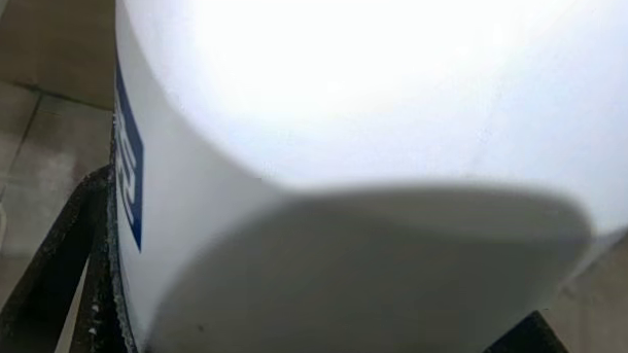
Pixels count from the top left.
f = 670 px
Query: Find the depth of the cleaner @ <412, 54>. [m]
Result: 0.048
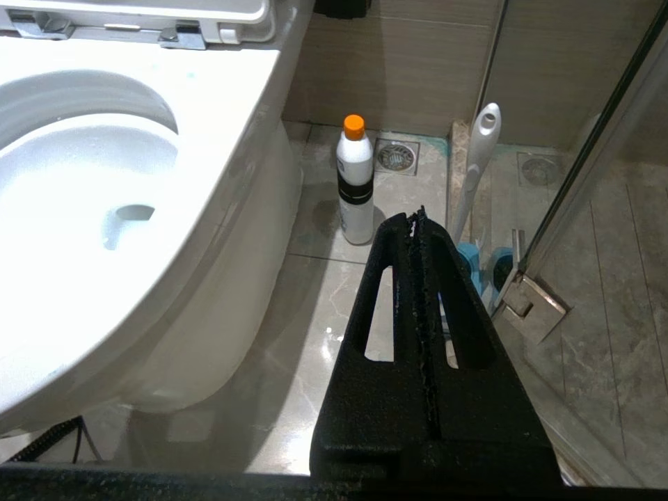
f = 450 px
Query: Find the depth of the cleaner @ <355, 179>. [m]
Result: 0.742
